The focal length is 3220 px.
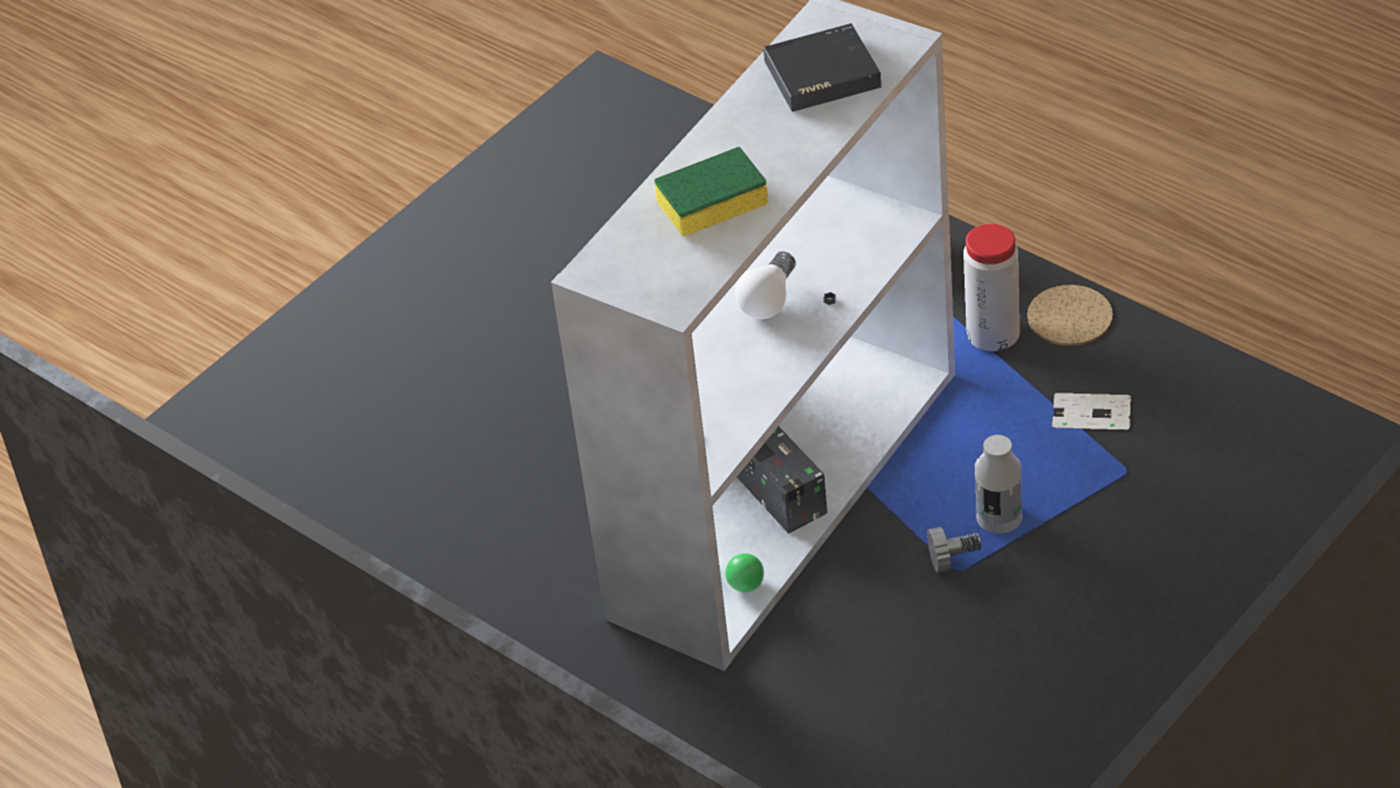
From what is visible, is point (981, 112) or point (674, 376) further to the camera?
point (981, 112)

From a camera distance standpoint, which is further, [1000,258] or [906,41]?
[1000,258]

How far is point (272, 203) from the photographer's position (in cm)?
498.3

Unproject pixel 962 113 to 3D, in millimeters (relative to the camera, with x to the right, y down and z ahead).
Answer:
(407, -435, 4996)

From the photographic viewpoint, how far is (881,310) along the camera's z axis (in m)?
3.691

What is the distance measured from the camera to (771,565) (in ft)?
11.527

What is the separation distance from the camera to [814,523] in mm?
3552

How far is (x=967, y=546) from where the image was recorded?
3.492 meters

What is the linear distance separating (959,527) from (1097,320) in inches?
14.13

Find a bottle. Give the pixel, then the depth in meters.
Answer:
(998, 486), 3.484 meters

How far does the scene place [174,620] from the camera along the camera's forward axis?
11.837ft

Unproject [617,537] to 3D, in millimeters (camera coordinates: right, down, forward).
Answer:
(-86, 150, 3377)

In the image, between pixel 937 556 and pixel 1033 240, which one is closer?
pixel 937 556

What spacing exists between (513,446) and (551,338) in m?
0.179

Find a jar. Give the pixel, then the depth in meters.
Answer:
(991,287), 3.659 meters

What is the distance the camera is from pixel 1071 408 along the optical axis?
3.662m

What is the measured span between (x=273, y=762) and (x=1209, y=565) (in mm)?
1079

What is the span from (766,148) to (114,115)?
2.168m

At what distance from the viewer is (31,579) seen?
14.646 feet
